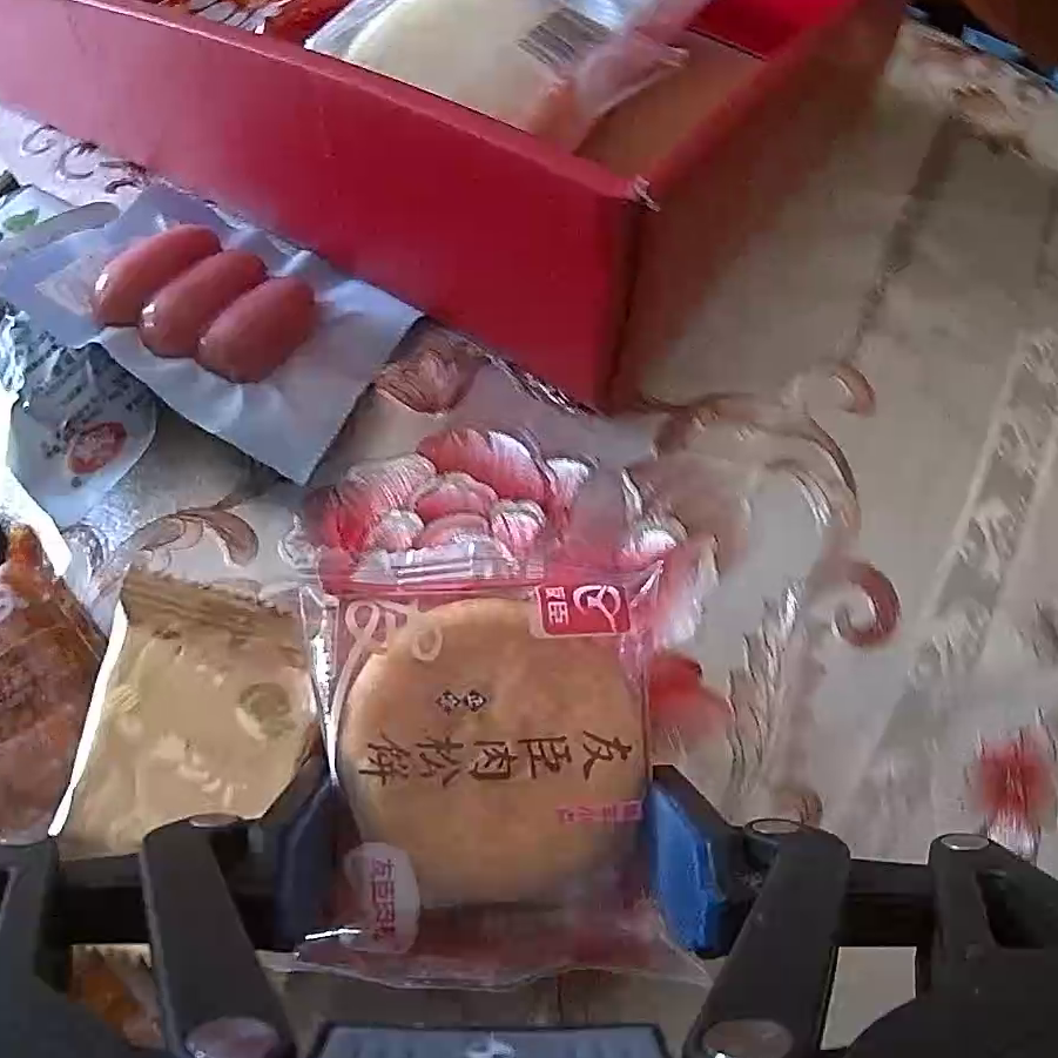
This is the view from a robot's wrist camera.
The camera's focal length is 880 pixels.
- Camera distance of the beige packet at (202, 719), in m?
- 0.144m
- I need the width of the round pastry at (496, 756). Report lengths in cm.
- 4.8cm
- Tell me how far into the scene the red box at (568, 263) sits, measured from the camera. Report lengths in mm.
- 159mm
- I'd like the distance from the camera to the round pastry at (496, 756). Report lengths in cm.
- 13.2cm
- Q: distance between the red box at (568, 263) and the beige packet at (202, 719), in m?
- 0.107m
